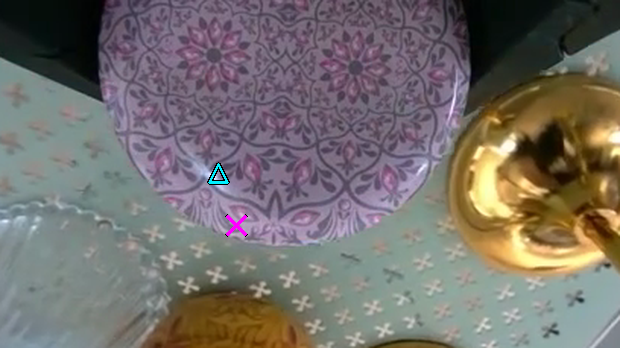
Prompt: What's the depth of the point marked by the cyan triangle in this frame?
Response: 8.0 centimetres

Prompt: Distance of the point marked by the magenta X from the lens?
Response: 8.3 centimetres

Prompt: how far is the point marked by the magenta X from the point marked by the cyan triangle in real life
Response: 0.9 centimetres

